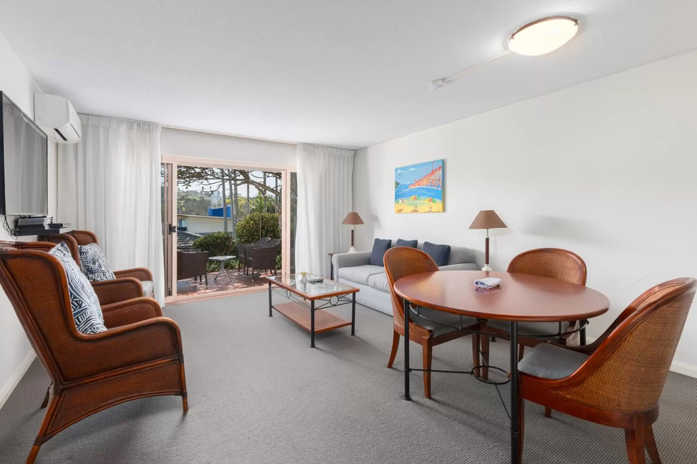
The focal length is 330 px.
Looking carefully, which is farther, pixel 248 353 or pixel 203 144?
pixel 203 144

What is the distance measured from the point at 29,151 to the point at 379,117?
3.29 metres

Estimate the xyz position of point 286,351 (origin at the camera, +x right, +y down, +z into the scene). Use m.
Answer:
(-0.55, 1.06, 2.91)

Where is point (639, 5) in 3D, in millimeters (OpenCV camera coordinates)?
(1664, -1295, 1879)

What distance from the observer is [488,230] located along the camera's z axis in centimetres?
380

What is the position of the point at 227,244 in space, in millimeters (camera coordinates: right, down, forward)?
(-2403, 247, 6527)

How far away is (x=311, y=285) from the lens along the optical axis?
362cm

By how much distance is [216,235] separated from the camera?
21.1 ft

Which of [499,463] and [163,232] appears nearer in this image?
[499,463]

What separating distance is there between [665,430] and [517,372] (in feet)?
3.59

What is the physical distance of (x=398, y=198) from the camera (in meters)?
5.04

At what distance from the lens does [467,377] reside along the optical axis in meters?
2.43

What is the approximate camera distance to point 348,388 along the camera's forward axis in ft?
7.53

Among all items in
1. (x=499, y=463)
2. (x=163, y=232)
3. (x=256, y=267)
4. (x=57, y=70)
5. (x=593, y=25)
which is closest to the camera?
(x=499, y=463)

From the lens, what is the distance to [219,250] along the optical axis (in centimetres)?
650

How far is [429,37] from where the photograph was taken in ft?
7.32

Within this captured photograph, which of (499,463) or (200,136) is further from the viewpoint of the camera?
(200,136)

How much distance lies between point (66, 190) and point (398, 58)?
3.88 metres

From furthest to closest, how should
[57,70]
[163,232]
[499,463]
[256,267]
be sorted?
[256,267] → [163,232] → [57,70] → [499,463]

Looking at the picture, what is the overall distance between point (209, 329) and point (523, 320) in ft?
10.1

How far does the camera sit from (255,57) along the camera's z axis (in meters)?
2.50

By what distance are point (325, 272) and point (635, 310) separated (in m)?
4.60

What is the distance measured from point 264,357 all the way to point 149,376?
1.06 m
